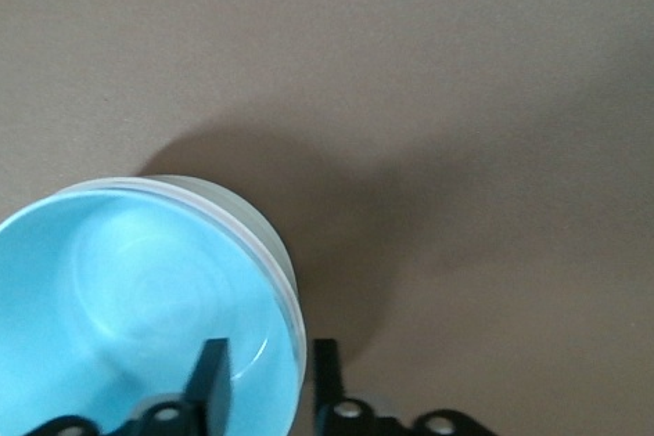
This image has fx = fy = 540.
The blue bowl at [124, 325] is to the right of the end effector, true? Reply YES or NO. NO
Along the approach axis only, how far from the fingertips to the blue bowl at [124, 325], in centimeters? 4.7 cm
